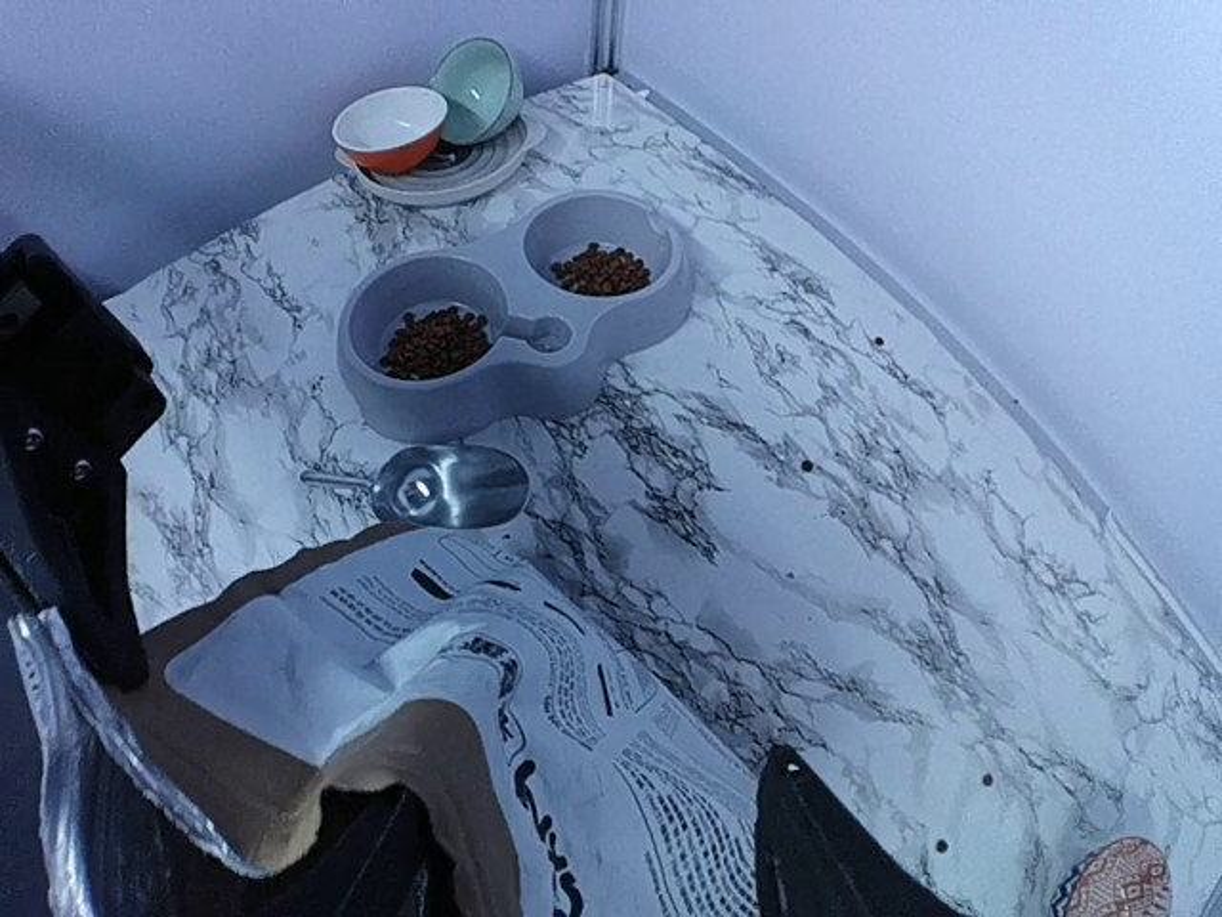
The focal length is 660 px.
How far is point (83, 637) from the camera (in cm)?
10.5
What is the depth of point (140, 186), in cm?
52.7
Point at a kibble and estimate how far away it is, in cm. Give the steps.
Position in the image: (434, 344)
Opposite edges: (388, 351), (486, 334)
Size in the image = sqrt((486 - 388)^2 + (351 - 334)^2) = 99 px
Physical size ≈ 8.0 cm
Depth = focal length * physical size / size in the image = 660 * 8.0 / 99 = 53.3 cm
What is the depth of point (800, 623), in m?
0.430
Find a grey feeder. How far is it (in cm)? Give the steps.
Position in the image: (558, 339)
Opposite edges: (352, 391), (687, 257)
Size in the image = sqrt((687 - 352)^2 + (391 - 257)^2) = 361 px
Physical size ≈ 28.1 cm
Depth = focal length * physical size / size in the image = 660 * 28.1 / 361 = 51.4 cm
